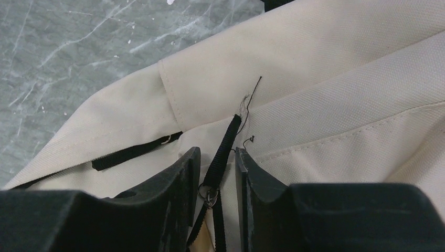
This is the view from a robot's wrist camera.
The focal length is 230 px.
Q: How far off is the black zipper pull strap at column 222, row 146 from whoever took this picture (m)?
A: 0.145 metres
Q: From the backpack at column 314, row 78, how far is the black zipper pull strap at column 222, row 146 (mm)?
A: 77 millimetres
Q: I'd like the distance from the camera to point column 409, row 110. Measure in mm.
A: 131 millimetres
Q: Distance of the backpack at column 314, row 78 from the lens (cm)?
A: 15.2 centimetres
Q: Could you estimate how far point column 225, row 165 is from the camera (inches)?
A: 5.7 inches
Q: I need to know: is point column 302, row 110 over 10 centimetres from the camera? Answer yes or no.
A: yes
